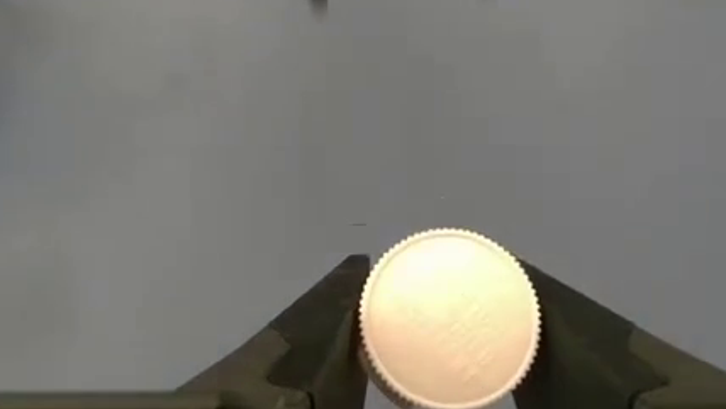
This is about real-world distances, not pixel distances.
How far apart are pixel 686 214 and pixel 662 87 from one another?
69mm

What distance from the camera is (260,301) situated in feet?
0.761

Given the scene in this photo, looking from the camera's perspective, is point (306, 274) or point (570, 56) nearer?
point (306, 274)

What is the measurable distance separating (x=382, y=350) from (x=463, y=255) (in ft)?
0.061

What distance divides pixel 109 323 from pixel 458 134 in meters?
0.174

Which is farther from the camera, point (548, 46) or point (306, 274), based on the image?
point (548, 46)

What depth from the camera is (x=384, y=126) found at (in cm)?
26.5

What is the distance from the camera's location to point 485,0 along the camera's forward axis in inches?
11.64

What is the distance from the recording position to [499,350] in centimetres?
7.7

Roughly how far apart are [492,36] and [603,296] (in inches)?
5.69

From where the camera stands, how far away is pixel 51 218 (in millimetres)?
261

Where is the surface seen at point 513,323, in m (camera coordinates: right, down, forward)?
(0.022, 0.017, 0.079)

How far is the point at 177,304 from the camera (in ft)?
0.771

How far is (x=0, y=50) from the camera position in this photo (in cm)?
31.5

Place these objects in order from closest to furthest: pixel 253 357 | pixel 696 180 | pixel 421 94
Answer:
1. pixel 253 357
2. pixel 696 180
3. pixel 421 94

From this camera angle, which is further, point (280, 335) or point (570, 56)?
point (570, 56)

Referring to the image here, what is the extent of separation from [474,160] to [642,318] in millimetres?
96

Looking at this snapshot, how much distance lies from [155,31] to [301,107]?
105 mm

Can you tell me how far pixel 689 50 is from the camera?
0.268 metres

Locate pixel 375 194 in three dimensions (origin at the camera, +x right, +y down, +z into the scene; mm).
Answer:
(6, -5, 249)

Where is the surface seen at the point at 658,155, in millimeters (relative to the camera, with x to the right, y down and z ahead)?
(135, -22, 243)

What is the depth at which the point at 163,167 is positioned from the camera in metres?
0.268

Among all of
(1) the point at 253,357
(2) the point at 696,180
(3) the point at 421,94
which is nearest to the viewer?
(1) the point at 253,357
